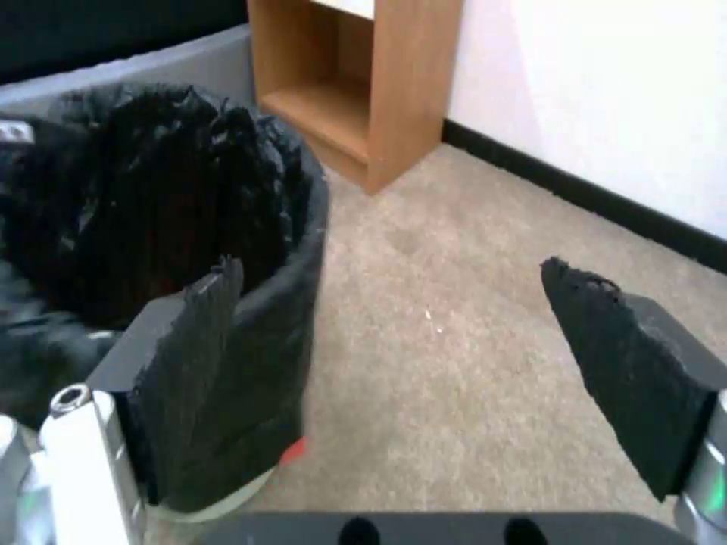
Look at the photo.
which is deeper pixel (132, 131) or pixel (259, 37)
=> pixel (259, 37)
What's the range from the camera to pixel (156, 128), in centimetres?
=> 36.7
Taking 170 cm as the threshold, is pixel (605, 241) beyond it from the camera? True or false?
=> False
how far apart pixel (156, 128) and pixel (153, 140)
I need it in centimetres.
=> 1.0
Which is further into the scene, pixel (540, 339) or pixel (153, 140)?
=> pixel (540, 339)
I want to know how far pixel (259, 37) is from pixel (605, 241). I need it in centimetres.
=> 87.1
